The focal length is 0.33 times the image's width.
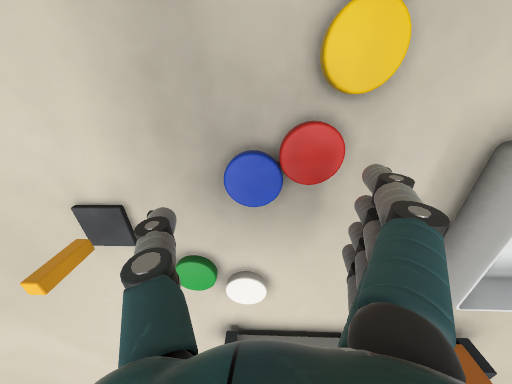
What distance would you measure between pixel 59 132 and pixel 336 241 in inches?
12.71

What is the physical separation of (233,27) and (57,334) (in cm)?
61.0

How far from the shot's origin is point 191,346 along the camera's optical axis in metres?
0.067

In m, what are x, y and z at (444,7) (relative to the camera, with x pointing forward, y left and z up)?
(0.133, -0.133, 0.130)

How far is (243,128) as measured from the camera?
177mm

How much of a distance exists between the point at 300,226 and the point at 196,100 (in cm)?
17.4

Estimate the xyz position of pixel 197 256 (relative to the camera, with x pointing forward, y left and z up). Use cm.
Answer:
(25.4, 7.9, -8.7)

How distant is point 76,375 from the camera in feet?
1.562

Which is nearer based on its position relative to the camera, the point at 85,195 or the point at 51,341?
the point at 85,195

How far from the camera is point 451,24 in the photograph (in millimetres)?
137

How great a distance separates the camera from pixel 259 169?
180 mm

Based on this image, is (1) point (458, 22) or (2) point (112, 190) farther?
(2) point (112, 190)

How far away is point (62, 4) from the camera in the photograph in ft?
0.459

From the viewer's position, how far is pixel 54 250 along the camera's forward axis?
0.868 feet

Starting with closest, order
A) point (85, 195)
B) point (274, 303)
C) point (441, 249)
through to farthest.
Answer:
point (441, 249) → point (85, 195) → point (274, 303)

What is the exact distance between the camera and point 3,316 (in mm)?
354

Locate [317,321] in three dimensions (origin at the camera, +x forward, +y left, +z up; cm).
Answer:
(32.1, -10.5, -22.1)

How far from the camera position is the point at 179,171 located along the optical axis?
0.200 m

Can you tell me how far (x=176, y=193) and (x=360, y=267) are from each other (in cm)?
18.8

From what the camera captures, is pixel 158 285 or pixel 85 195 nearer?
pixel 158 285

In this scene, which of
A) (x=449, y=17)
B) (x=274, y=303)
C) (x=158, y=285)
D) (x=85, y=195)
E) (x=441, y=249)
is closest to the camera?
(x=441, y=249)

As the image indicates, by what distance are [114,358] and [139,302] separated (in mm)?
549

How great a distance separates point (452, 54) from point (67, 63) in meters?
0.309
